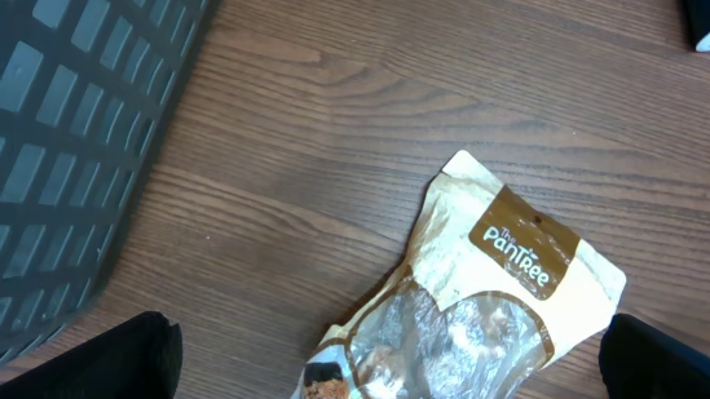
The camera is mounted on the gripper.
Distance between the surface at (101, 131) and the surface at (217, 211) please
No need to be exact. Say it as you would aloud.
One hundred thirteen millimetres

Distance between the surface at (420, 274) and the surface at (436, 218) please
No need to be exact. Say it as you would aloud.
Forty-one millimetres

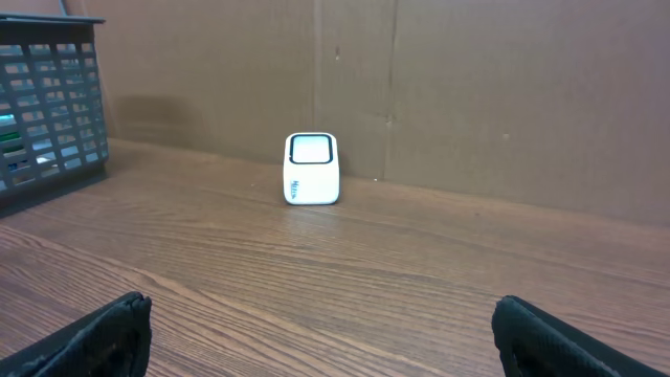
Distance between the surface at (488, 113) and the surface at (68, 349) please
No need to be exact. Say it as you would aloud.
Five hundred eighty millimetres

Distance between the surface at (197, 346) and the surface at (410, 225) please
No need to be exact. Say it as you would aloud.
Three hundred twenty-three millimetres

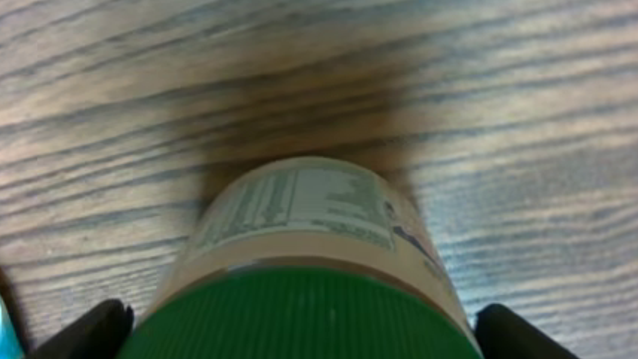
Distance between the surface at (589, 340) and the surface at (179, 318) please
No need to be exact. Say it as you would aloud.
One hundred thirty-five millimetres

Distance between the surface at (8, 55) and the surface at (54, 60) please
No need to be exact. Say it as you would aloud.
Twelve millimetres

